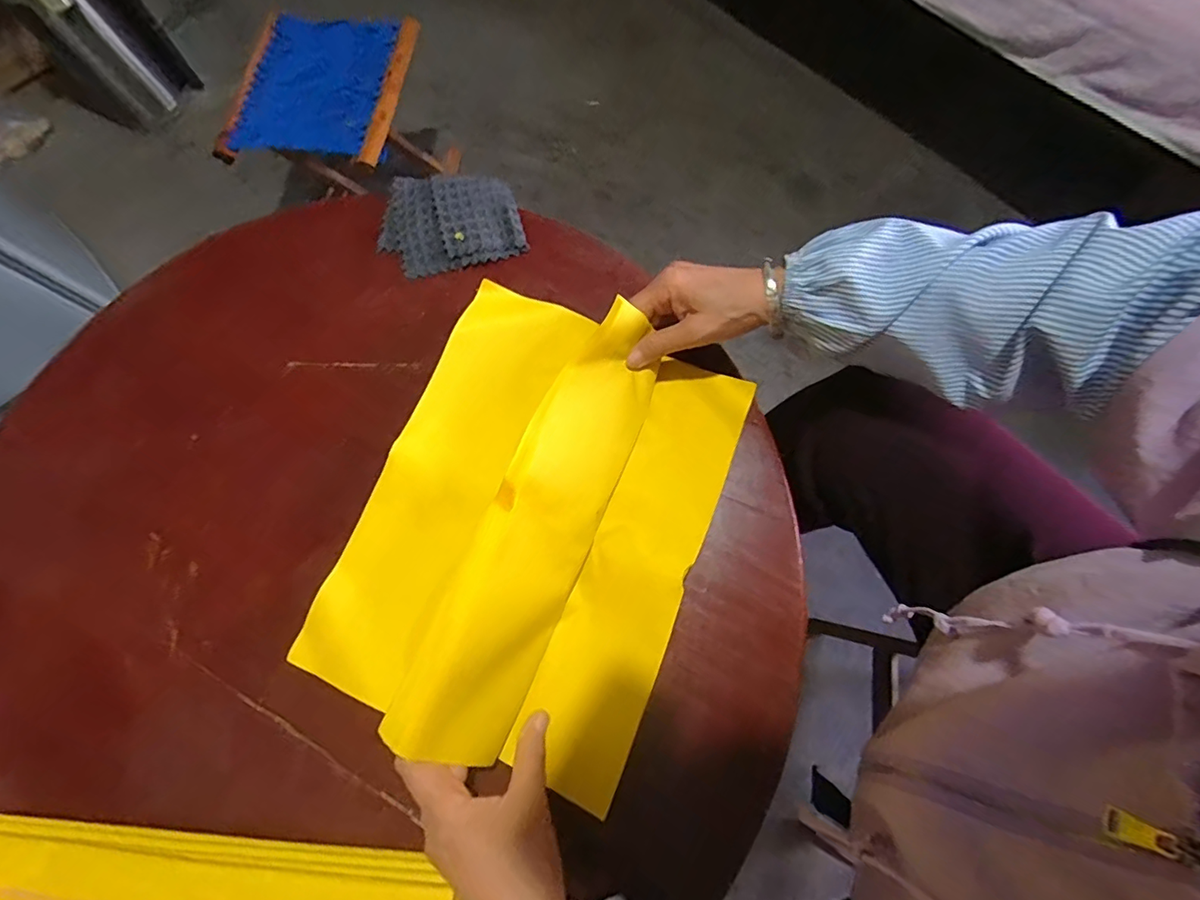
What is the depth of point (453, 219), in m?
0.507
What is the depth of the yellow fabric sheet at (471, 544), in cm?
39.4
